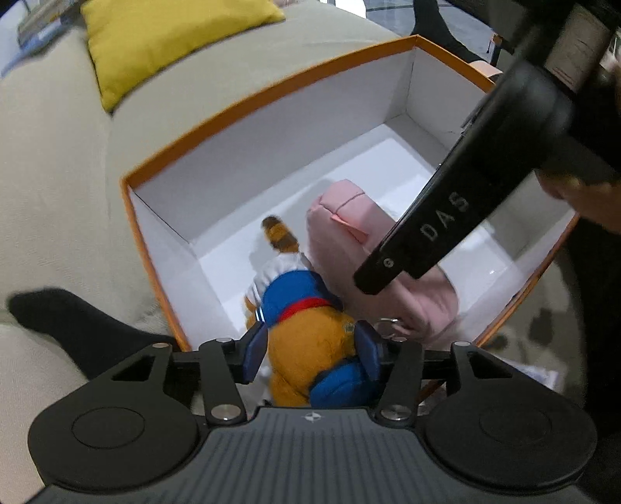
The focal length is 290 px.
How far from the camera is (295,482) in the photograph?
1.58 inches

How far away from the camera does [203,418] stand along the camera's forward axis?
0.060 m

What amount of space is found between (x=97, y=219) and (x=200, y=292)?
0.843ft

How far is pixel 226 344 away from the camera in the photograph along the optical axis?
9.9 cm

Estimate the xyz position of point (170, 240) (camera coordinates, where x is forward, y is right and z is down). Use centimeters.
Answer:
(21.8, -11.3, -1.5)

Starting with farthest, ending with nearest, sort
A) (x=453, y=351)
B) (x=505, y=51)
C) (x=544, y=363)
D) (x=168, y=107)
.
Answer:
(x=505, y=51) > (x=168, y=107) > (x=544, y=363) > (x=453, y=351)

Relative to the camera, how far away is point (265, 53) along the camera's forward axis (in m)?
0.419

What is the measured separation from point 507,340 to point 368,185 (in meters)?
0.198

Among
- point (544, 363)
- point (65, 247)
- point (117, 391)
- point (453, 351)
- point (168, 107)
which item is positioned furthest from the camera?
point (168, 107)

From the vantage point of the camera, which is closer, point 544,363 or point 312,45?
point 544,363

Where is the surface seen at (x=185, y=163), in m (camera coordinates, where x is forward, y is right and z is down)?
(0.200, -0.095, -0.074)

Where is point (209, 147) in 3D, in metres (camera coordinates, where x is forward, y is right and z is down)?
(0.204, -0.077, -0.087)

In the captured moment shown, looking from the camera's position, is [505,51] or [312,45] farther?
[505,51]

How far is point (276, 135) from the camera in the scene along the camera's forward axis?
9.25 inches

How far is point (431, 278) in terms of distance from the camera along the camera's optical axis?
0.149 metres

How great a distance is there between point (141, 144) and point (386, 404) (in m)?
0.479

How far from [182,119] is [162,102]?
4.13 inches

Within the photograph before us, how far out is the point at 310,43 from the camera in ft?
1.384

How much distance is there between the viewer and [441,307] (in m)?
0.148

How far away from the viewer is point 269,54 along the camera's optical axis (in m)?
0.414

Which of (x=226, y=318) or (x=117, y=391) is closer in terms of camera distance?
(x=117, y=391)

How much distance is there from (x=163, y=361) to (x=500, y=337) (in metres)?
0.253

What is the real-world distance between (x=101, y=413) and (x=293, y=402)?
11.5 cm
